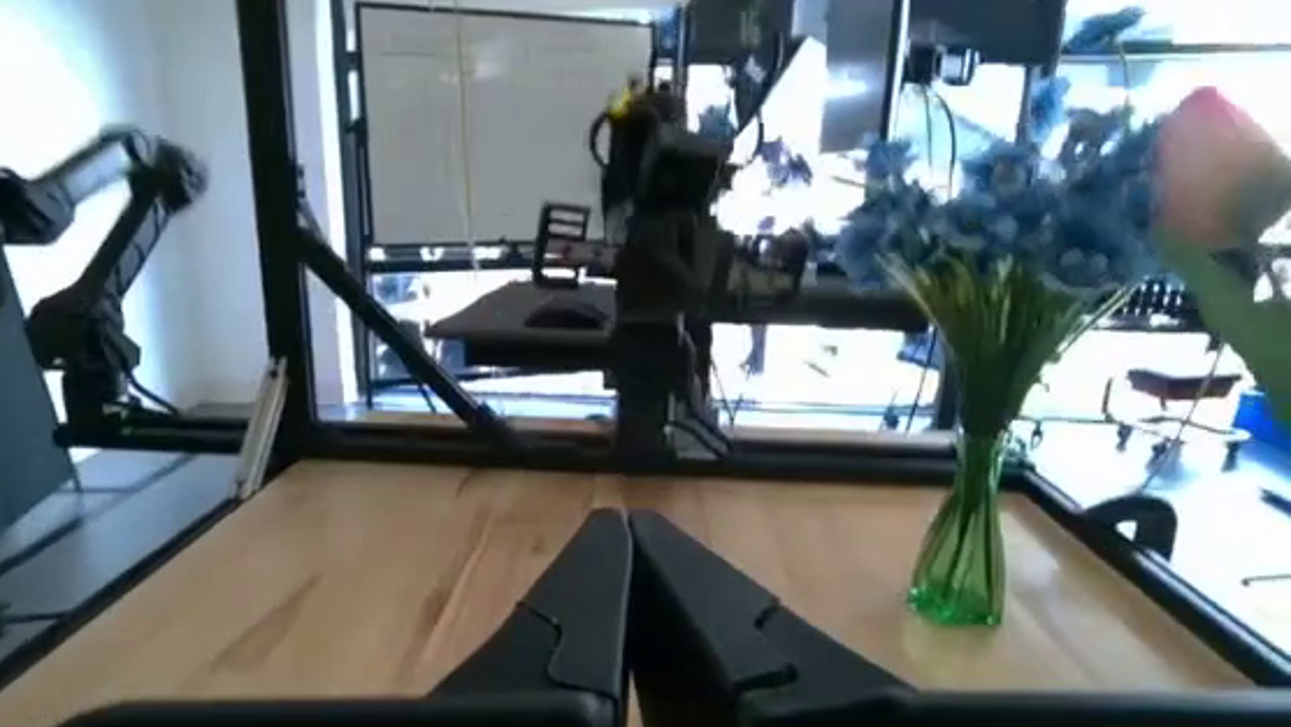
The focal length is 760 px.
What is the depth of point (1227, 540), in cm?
250.7
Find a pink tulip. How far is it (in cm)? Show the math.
Pixel: (1222, 159)
Edge pixels: (1224, 98), (1224, 247)
Size in the image = 247 - 98 = 149 px
True size ≈ 4.5 cm
Distance from the camera = focal length × true size / size in the image = 760 × 4.5 / 149 = 23.0 cm
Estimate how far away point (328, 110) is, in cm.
314.4
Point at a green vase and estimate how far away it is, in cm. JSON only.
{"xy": [957, 586], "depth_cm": 50.5}
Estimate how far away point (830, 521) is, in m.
0.655
